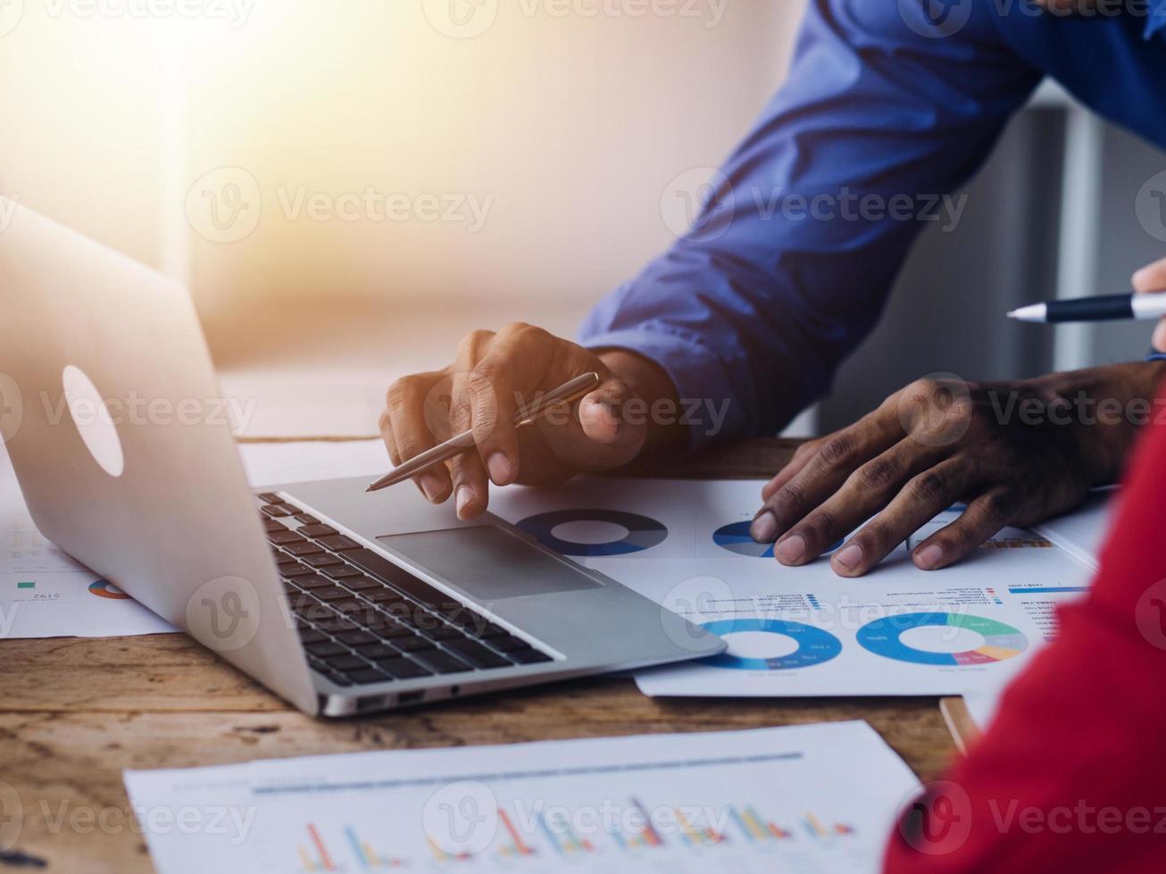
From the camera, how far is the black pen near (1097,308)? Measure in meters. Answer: Depth: 0.778 meters.
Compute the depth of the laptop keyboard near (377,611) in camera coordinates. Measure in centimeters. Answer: The camera is 69.9 centimeters from the laptop keyboard near (377,611).
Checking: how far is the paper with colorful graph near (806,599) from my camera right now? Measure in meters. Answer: I'd estimate 0.741 meters.
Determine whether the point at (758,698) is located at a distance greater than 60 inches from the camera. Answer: nope
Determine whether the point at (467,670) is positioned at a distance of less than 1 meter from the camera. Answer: yep
